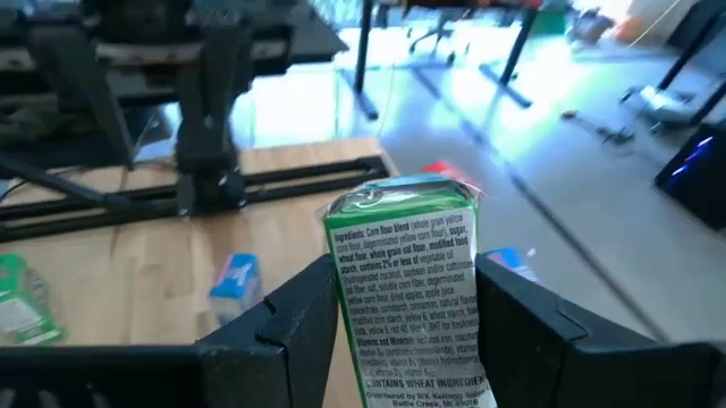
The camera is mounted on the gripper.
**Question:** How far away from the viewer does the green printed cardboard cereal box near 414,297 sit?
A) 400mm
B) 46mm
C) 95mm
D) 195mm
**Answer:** C

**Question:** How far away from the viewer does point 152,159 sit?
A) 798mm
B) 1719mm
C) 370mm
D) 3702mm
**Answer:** A

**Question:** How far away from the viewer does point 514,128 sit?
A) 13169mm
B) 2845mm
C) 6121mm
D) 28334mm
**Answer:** B

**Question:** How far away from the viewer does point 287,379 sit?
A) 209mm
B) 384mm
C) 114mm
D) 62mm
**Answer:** D

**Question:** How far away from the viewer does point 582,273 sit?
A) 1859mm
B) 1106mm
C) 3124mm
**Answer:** A

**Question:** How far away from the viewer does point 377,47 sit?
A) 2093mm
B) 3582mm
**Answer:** B

